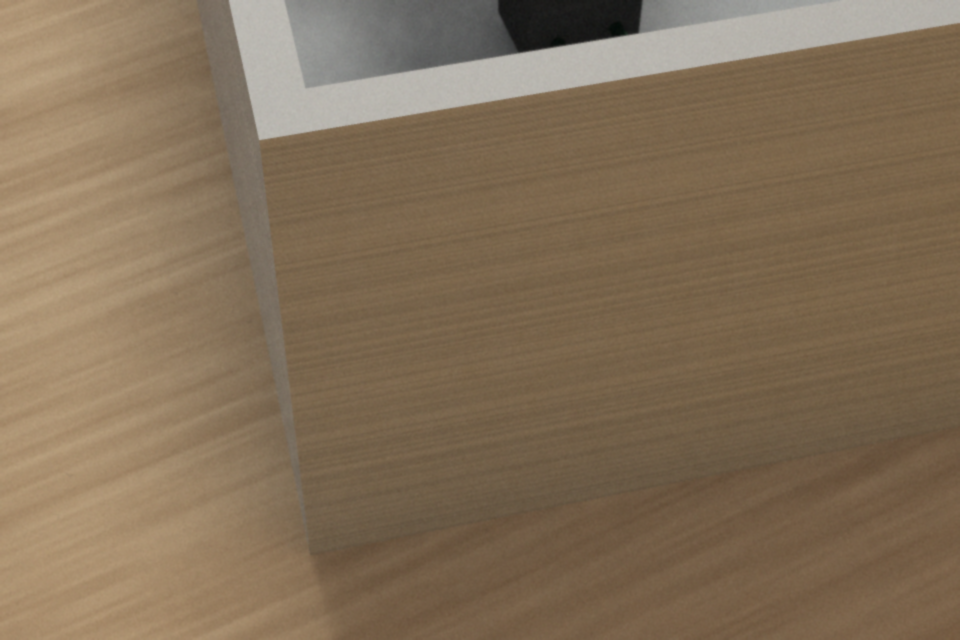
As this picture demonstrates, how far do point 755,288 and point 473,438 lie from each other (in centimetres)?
8.0

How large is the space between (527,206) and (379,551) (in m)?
0.139

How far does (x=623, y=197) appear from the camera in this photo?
0.414 meters

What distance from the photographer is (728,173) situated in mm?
416

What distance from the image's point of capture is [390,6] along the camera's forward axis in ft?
2.031

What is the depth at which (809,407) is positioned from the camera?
509 millimetres

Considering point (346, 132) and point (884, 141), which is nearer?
point (346, 132)

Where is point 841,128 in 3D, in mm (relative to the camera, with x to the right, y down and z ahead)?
(76, -40, 412)

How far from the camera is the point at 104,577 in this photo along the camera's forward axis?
508 mm

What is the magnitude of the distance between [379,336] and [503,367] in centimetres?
3.7

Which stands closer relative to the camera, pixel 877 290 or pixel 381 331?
pixel 381 331

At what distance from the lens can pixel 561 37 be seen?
1.944 feet

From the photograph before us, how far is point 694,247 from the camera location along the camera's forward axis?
43.6 centimetres

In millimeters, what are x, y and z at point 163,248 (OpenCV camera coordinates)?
(-92, -21, 568)

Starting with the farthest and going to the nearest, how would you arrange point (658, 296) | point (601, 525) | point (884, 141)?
point (601, 525), point (658, 296), point (884, 141)

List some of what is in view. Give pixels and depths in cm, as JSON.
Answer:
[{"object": "plug", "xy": [567, 21], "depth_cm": 58.8}]

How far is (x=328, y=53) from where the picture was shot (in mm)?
608

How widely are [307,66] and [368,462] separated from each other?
17.0cm
